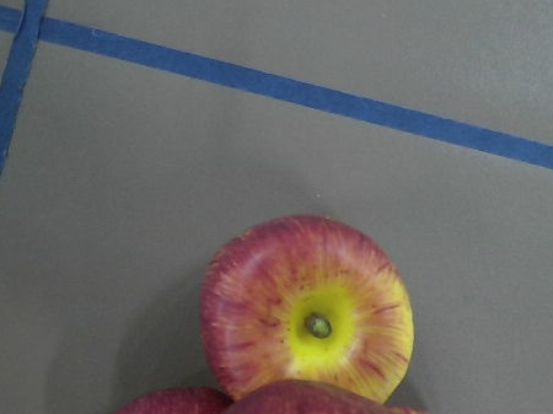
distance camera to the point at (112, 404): 8.5 in
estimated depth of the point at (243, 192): 9.0 in
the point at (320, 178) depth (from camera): 9.1 in
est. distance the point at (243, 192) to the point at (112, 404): 3.8 in
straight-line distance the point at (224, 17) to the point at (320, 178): 3.0 in
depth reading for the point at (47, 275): 8.7 in
